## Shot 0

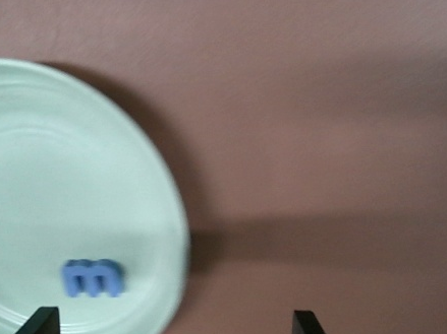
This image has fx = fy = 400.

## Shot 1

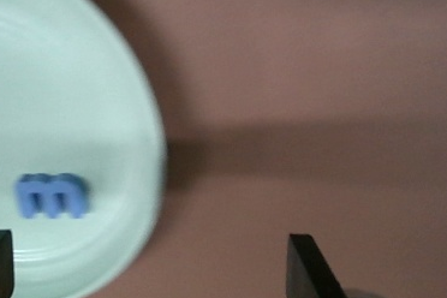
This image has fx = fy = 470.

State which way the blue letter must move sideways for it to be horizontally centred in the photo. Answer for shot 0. right
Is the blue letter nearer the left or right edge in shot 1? left
